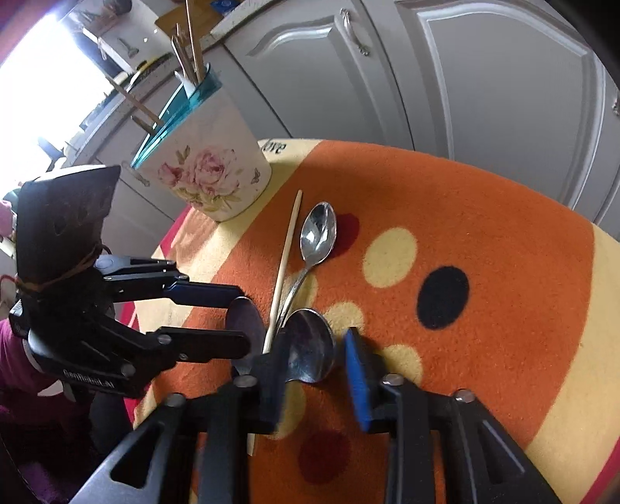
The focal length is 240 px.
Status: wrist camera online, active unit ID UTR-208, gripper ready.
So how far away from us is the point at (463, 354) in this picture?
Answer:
9.4 cm.
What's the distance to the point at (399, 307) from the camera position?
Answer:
12.1 cm.
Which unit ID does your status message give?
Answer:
UTR-208
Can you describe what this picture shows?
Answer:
Two black grippers reach over a table with a colorful spotted cloth, where metal spoons, a thin wooden stick and a flowered container of utensils sit in a kitchen.
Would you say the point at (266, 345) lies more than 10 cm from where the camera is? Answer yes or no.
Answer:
Yes.
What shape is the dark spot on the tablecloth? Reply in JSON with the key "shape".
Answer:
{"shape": "oval"}
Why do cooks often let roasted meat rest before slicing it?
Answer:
Resting helps the meat keep more of its juices when it is cut.
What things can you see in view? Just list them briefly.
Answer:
Spoons, a wooden stick, a floral utensil holder, black grippers, a patterned tablecloth, cabinets
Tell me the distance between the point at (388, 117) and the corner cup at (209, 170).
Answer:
43.0 cm.
